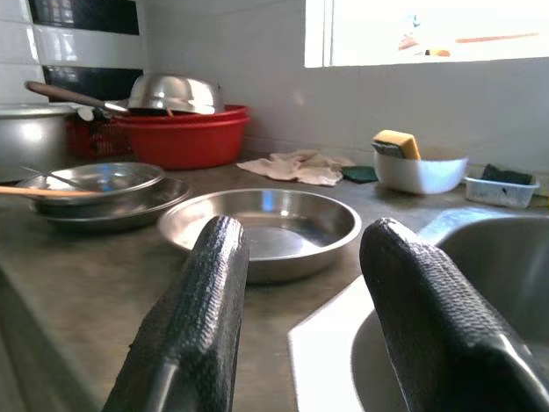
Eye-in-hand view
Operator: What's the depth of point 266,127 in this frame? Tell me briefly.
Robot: Maybe 0.836 metres.
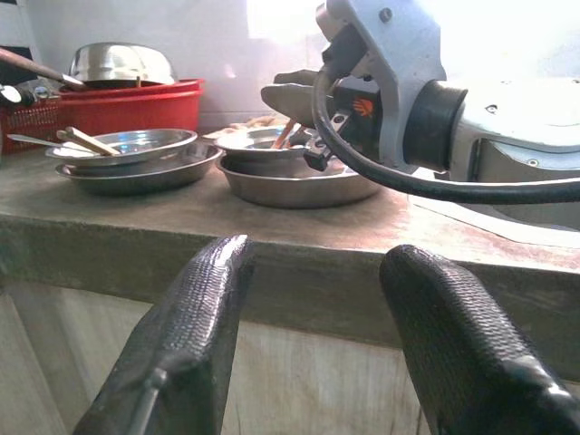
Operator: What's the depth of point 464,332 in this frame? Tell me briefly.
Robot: Maybe 0.063 metres.
